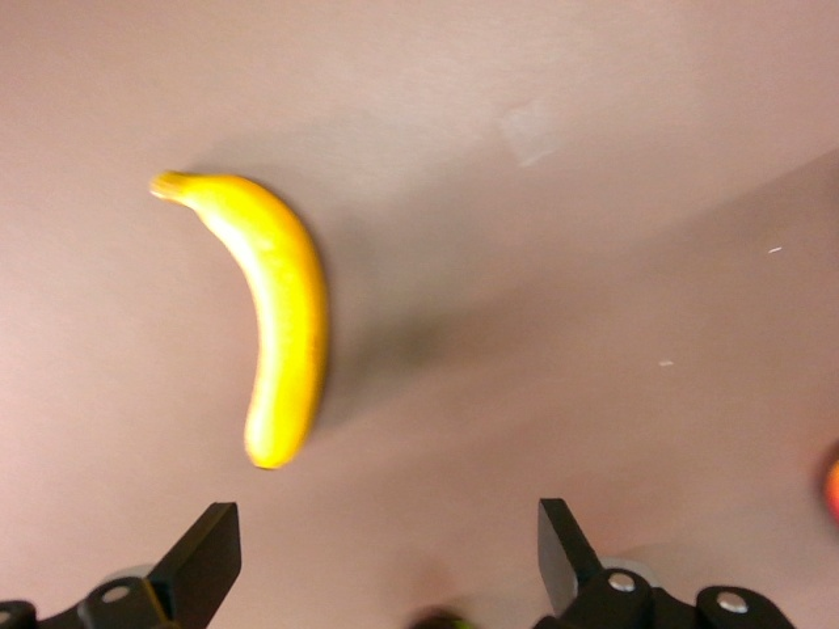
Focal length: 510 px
(1) Give the depth of the banana relative to the camera.
Solution: roughly 28.8 cm
(2) Would you say the banana is left or right of the gripper?
Solution: left
(3) Where does the banana lie vertically with respect to the gripper's line of approach, according to the wrist camera?
Solution: up: 5.4 cm
